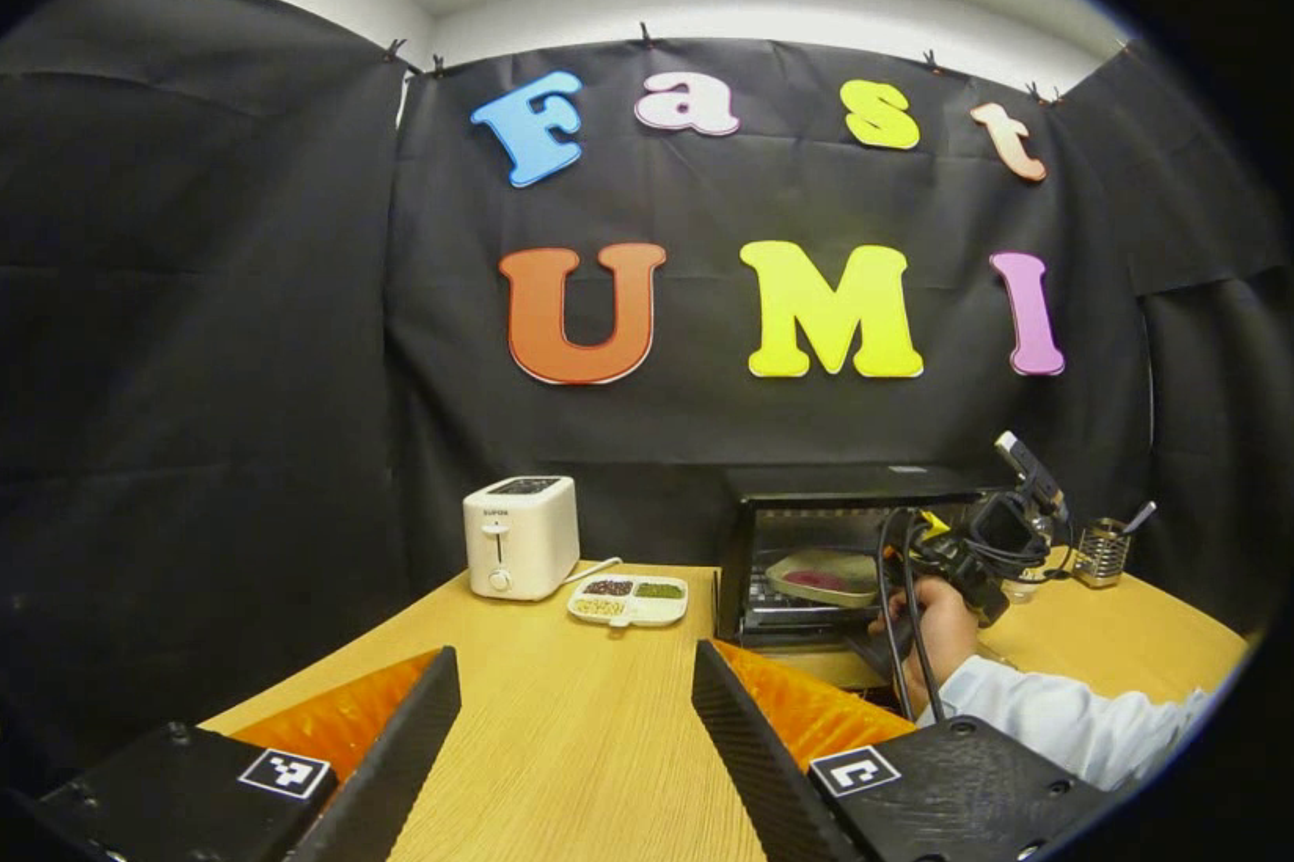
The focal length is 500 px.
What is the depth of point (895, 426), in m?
0.758
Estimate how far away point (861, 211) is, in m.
0.771
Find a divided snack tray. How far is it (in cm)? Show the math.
Position in the image: (628, 600)
Endpoints: (567, 602), (687, 602)
Span in the image = 687 - 567 = 120 px
Actual span ≈ 15.0 cm
Distance from the camera = focal length * actual span / span in the image = 500 * 15.0 / 120 = 62.5 cm
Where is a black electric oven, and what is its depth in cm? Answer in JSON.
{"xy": [839, 555], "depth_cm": 56.9}
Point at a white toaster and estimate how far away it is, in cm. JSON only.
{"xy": [522, 536], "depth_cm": 61.0}
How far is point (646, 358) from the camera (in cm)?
85.8
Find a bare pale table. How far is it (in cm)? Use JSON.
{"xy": [556, 712], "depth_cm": 37.4}
